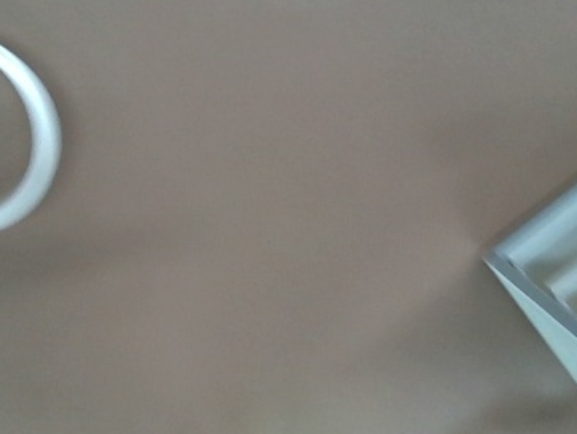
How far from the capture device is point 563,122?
57.4cm

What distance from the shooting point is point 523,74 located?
0.55 meters

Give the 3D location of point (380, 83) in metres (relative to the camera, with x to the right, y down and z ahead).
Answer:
(0.076, -0.111, 0.522)

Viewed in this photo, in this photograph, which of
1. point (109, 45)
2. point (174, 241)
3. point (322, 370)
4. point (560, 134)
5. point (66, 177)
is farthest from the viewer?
point (322, 370)

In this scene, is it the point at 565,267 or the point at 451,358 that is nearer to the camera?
the point at 565,267

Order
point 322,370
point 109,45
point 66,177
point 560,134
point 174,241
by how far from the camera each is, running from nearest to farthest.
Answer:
1. point 109,45
2. point 66,177
3. point 174,241
4. point 560,134
5. point 322,370

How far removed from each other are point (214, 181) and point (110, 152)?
0.293 feet

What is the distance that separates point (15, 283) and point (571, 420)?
2.076ft

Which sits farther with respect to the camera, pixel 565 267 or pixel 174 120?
pixel 565 267

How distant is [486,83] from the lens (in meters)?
0.54

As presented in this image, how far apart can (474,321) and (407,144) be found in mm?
214

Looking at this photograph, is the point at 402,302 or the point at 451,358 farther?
the point at 451,358

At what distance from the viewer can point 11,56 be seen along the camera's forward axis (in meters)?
0.44

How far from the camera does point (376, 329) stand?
0.62 m

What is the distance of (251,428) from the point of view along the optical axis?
2.101 feet

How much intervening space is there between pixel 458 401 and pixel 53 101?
1.695 feet

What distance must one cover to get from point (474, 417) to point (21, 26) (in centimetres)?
60.2

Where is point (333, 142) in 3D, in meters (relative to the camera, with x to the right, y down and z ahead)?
(0.038, -0.064, 0.535)

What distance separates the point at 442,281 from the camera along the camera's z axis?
2.023ft

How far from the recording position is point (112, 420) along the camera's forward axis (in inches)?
23.68

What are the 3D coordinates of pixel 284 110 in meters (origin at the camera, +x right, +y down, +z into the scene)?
(-0.004, -0.088, 0.514)

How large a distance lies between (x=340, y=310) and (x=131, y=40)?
12.39 inches

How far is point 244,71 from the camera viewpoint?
19.49 inches
